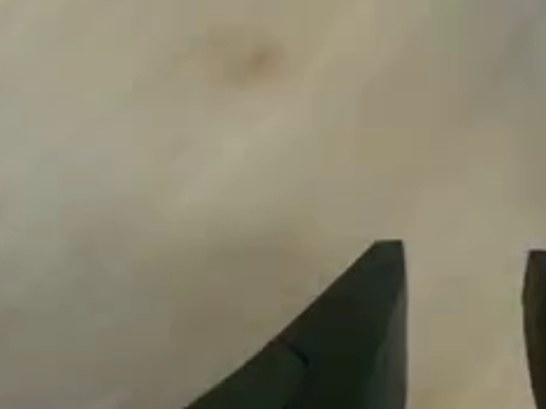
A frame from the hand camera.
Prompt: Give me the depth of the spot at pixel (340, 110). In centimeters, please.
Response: 12.7 cm.

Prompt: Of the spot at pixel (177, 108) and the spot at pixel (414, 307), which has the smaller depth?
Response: The spot at pixel (177, 108).

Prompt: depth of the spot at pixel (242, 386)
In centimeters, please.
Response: 6.9 cm.

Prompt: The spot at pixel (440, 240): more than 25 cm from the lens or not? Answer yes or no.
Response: No.

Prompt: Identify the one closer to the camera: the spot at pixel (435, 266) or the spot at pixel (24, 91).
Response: The spot at pixel (24, 91).

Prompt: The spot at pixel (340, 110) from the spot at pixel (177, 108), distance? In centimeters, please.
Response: 2.8 cm.

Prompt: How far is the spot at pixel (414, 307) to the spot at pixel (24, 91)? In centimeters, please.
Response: 7.3 cm.

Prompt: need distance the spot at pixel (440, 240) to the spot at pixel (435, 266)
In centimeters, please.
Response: 0.5 cm.

